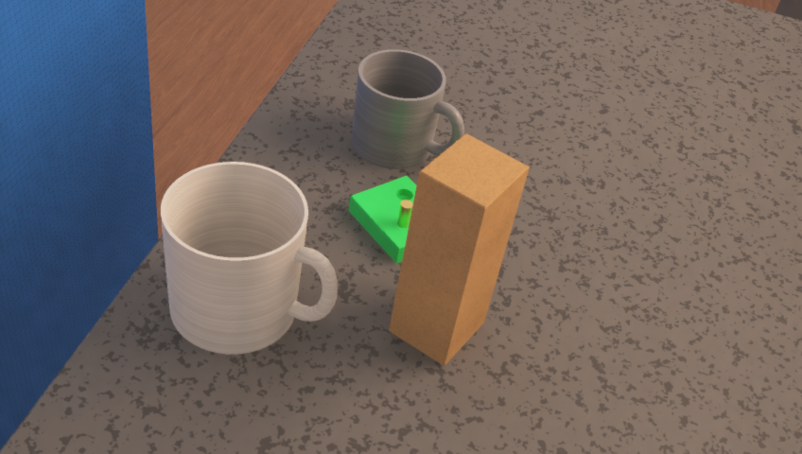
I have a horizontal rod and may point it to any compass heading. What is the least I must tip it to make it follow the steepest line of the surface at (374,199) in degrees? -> 0
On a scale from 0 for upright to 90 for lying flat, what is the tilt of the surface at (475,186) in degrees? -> 90
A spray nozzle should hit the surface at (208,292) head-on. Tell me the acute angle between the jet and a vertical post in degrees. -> 88
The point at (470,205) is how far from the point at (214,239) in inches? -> 8
